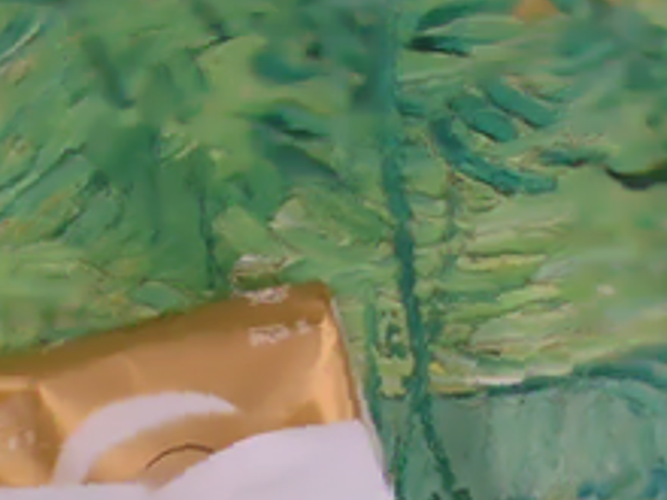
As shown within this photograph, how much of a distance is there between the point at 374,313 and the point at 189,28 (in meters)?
0.111

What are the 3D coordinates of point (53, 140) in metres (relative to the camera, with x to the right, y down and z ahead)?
(-0.091, -0.035, 0.449)

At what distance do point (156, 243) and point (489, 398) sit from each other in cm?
12.1

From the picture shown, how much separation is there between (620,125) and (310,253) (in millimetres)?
111

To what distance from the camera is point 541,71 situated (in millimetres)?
455

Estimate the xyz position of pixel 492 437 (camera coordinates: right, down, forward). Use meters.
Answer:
(0.053, 0.062, 0.449)

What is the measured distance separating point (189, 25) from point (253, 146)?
0.045 meters

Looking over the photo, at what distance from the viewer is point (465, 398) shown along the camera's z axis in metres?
0.449

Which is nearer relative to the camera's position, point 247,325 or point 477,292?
point 247,325

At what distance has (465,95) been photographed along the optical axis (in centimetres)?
45.4

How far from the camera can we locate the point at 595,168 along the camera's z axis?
0.454m

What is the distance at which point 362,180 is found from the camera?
452 mm

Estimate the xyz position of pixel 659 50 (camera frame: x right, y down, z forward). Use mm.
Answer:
(108, -66, 456)

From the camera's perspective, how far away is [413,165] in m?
0.452

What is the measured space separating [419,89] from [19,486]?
0.599ft

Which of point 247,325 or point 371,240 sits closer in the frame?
point 247,325

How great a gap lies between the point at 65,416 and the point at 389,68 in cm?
15.8

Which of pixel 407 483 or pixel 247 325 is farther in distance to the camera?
pixel 407 483

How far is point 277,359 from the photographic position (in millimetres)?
386

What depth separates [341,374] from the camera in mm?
389

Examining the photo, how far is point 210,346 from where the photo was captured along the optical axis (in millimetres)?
387
